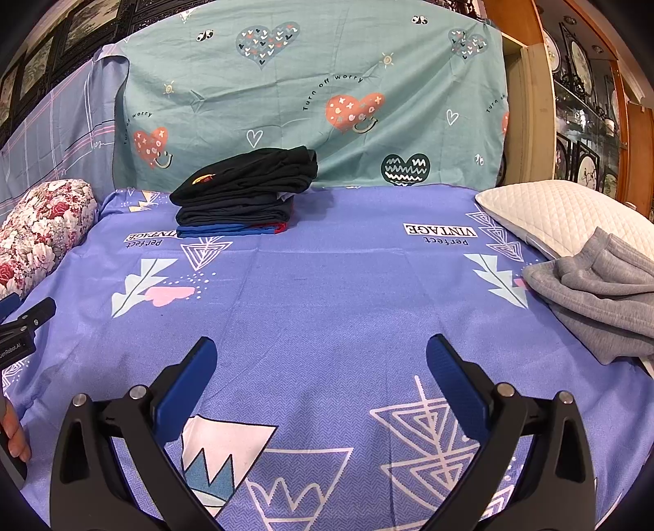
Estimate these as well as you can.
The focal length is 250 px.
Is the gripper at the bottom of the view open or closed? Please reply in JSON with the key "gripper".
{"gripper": "open"}

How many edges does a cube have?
Twelve edges

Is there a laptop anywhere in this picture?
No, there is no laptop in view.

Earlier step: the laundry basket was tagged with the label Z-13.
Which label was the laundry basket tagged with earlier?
The laundry basket was tagged with the label Z-13.

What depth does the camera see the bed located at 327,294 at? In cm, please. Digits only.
32

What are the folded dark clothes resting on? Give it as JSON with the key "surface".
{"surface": "bed"}

